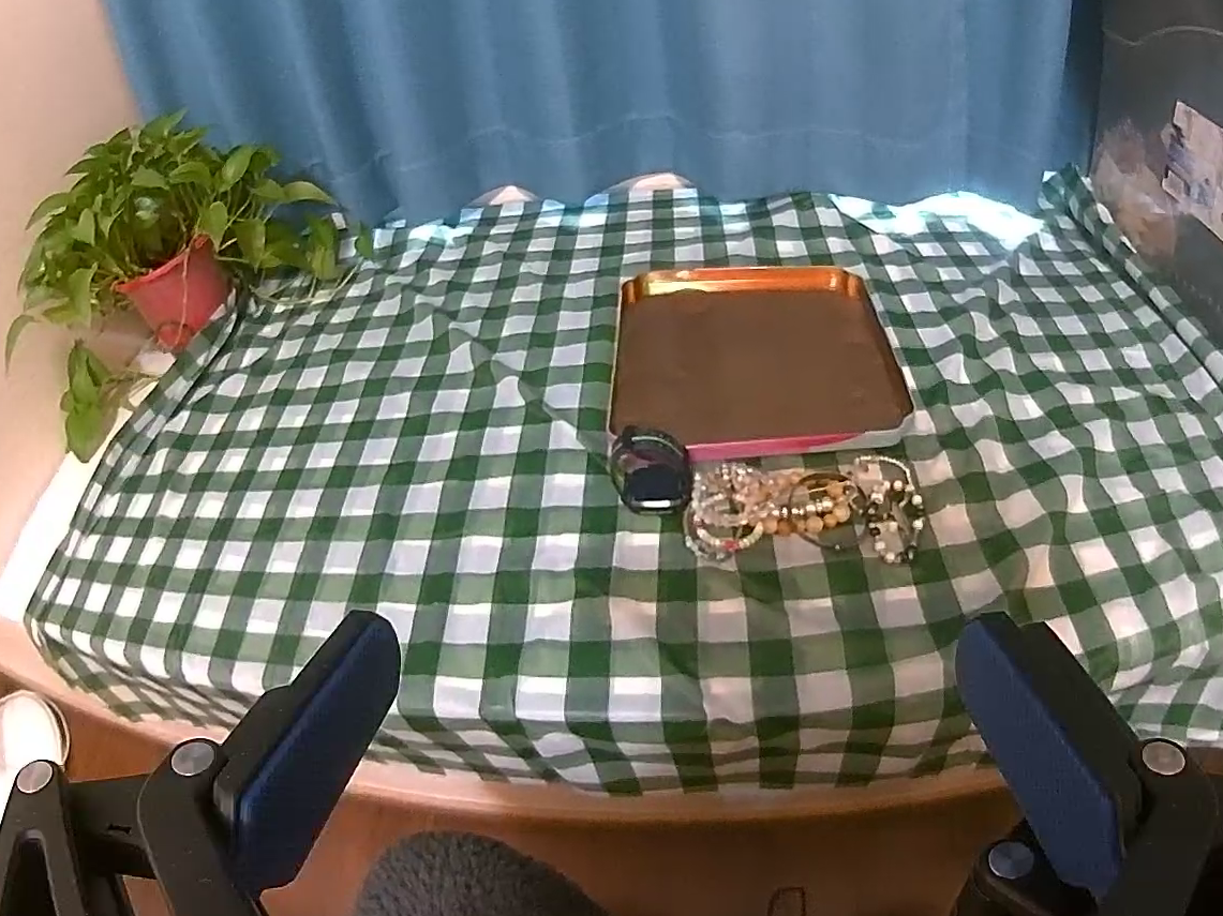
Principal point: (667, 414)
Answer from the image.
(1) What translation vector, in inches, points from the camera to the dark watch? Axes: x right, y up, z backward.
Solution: [-0.7, -1.3, -18.4]
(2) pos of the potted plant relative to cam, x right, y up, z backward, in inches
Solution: [-24.5, 7.9, -23.5]
